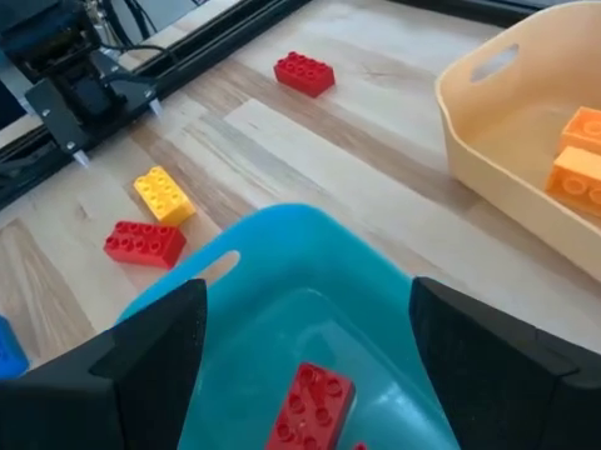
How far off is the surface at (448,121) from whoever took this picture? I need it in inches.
10.7in
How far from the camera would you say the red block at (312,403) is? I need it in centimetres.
22.6cm
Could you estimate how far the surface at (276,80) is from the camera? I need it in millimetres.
466mm
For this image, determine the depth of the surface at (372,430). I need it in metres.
0.230m
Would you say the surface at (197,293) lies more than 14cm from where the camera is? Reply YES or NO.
NO
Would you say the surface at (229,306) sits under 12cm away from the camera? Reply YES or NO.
NO
